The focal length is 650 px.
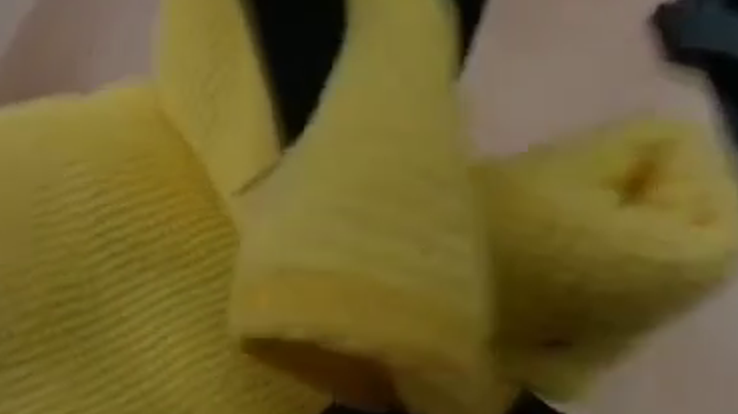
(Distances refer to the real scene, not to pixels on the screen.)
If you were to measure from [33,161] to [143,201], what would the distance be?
17mm

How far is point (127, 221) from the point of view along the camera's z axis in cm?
10.2

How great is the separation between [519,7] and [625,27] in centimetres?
4.1

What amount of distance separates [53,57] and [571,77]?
0.460 feet

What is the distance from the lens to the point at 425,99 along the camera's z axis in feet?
0.202

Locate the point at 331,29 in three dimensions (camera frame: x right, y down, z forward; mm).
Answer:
(-4, -18, 69)

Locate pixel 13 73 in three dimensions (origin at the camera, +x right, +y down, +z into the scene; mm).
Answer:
(-75, -28, 138)

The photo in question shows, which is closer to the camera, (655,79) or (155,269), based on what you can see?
(155,269)

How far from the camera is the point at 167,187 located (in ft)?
0.346

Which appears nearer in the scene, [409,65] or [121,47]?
[409,65]

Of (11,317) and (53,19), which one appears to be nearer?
(11,317)

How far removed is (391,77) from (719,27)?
212 mm

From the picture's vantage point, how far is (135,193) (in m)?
0.104

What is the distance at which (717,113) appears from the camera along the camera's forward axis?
212 millimetres

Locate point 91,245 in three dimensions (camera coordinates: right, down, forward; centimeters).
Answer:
(-4.2, 0.6, 9.9)

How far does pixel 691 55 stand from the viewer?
223mm

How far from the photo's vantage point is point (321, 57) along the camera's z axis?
71mm

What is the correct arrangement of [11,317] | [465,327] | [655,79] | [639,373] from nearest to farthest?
[465,327] → [11,317] → [639,373] → [655,79]

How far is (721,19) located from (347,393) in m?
0.221

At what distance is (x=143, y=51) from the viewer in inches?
6.01

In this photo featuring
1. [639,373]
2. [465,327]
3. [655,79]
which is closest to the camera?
[465,327]

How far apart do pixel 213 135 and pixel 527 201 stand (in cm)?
5.8

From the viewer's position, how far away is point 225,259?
105 mm
